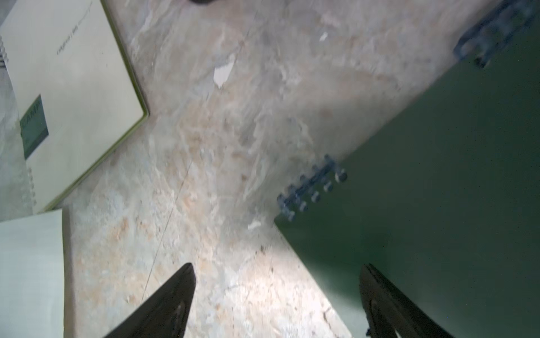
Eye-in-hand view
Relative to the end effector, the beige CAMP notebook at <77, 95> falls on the left.
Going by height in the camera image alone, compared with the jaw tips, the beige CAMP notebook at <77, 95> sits higher.
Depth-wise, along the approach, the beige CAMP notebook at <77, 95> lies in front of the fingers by 16.0 cm.
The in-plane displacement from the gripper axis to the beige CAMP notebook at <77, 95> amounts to 22.4 cm to the left and 6.0 cm up.
